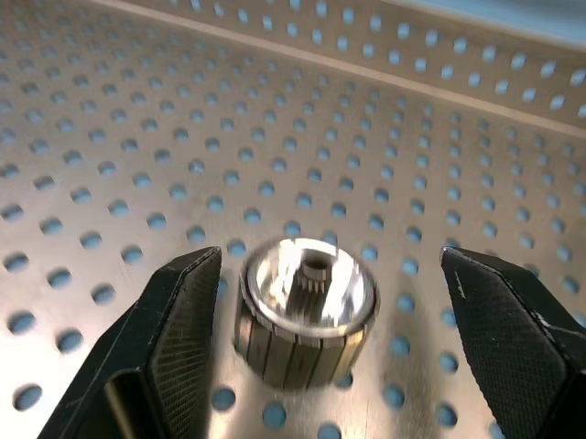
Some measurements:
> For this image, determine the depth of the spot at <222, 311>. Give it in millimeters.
Approximately 113 millimeters.
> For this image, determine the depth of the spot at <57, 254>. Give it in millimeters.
Approximately 118 millimeters.
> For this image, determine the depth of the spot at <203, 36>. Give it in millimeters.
Approximately 216 millimeters.
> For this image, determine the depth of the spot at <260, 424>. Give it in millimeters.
Approximately 95 millimeters.
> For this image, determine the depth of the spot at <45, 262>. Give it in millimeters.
Approximately 115 millimeters.
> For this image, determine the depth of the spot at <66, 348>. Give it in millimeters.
Approximately 100 millimeters.
